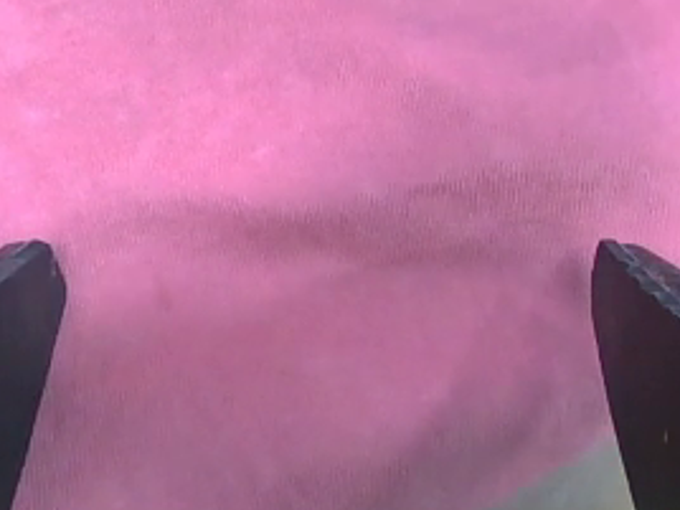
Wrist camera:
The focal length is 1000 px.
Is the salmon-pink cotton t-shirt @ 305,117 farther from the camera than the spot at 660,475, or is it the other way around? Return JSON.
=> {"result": "salmon-pink cotton t-shirt @ 305,117"}
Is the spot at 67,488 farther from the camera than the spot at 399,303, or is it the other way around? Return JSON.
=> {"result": "spot at 399,303"}
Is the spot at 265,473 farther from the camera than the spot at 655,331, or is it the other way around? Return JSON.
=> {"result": "spot at 265,473"}
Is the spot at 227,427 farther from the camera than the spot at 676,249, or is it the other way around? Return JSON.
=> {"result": "spot at 676,249"}
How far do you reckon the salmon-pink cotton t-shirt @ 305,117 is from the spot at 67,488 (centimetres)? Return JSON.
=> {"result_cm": 6.9}
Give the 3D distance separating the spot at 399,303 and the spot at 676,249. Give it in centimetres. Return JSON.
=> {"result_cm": 5.8}
